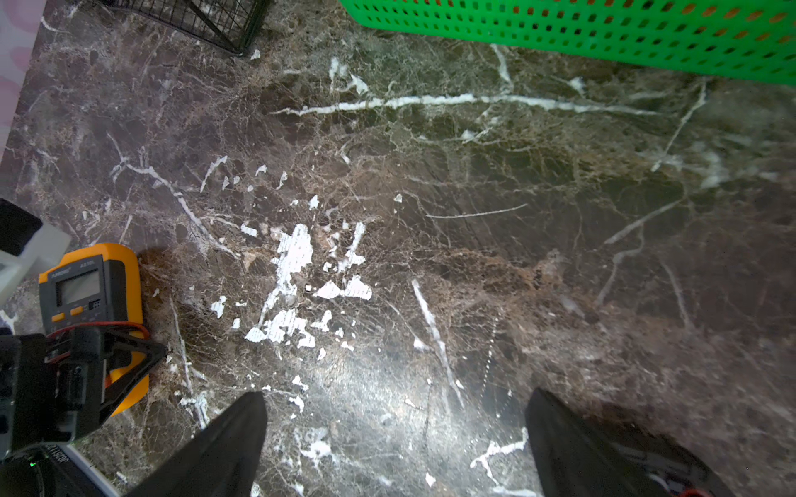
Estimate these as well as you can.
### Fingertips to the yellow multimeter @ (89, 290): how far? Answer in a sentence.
The yellow multimeter @ (89, 290) is located 31.4 cm from the end effector's fingertips.

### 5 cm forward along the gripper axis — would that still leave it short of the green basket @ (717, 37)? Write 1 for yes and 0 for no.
1

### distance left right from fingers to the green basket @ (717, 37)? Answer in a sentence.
Measured left/right from the fingertips, the green basket @ (717, 37) sits 15.1 cm right.

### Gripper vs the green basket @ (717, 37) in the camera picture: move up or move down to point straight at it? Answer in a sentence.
In the camera picture, the jaws need to travel toward the green basket @ (717, 37) by going up.

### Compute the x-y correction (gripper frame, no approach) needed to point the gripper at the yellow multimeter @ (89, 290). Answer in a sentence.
To line the gripper up with the yellow multimeter @ (89, 290) in its own frame, it should move 27.4 cm left and 5.4 cm down.

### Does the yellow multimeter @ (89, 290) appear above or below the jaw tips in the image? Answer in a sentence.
The yellow multimeter @ (89, 290) appears above the jaw tips in the image.

